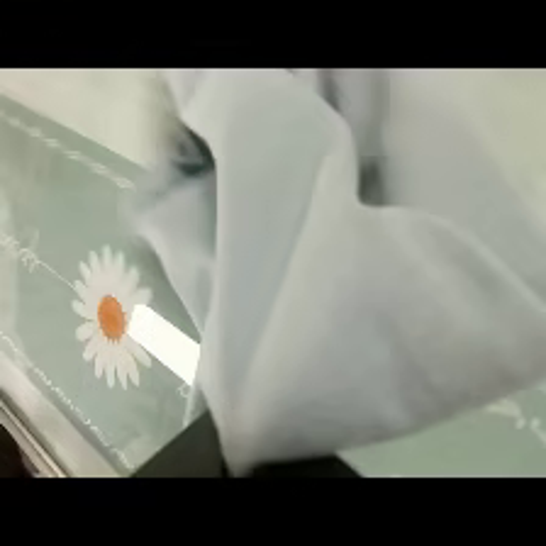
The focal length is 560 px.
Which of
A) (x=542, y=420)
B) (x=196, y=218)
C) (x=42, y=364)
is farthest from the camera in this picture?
(x=42, y=364)

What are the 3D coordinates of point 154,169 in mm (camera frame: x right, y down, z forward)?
(-63, -102, 426)

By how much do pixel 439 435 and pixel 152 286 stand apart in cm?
24.4

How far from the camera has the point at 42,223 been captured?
54.6 cm

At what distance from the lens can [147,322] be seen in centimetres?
46.0

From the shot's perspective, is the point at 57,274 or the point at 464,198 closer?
the point at 464,198

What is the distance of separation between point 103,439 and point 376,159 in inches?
14.54

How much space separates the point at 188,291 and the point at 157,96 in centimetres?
14.5

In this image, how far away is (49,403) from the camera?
0.59 m

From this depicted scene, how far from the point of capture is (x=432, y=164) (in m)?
0.29

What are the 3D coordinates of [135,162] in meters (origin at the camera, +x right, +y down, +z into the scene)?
(-0.080, -0.111, 0.439)

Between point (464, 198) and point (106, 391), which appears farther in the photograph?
point (106, 391)

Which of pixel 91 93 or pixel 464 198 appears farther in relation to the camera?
pixel 91 93

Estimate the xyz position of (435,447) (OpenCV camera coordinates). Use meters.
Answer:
(0.110, 0.080, 0.312)

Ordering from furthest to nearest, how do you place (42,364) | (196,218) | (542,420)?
(42,364), (196,218), (542,420)

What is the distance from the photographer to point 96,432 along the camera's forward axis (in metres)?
0.54

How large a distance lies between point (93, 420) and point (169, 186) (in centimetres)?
25.0

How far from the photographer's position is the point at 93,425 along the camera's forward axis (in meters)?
0.54

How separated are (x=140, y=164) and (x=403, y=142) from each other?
217mm

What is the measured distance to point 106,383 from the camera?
20.32 inches

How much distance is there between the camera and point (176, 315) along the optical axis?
0.43 meters

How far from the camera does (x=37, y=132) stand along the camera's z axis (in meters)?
0.53

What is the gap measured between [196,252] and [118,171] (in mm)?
105
